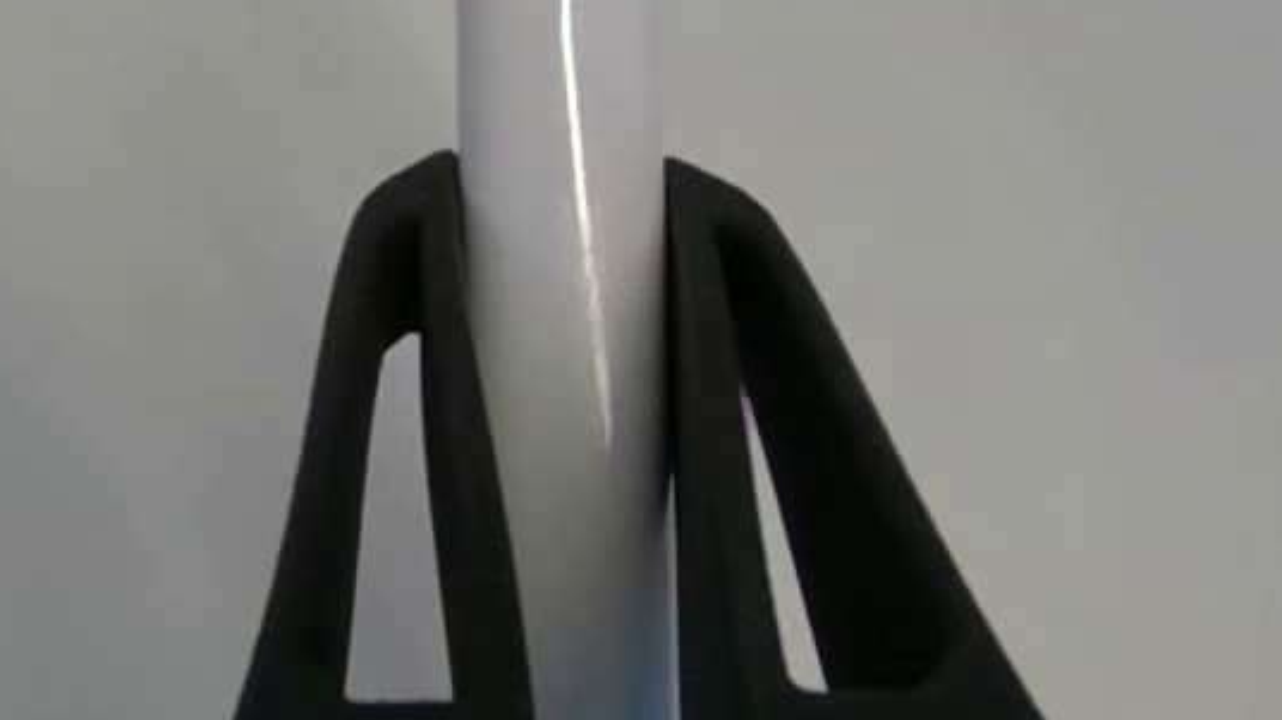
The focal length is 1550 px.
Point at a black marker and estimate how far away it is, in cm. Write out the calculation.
Pixel: (560, 123)
Edges: (463, 182), (664, 176)
Size in the image = sqrt((664 - 463)^2 + (182 - 176)^2) = 201 px
Physical size: about 1.5 cm
Depth = focal length * physical size / size in the image = 1550 * 1.5 / 201 = 11.6 cm
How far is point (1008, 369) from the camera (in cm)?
22.0
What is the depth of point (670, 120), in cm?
23.0
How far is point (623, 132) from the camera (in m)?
0.117
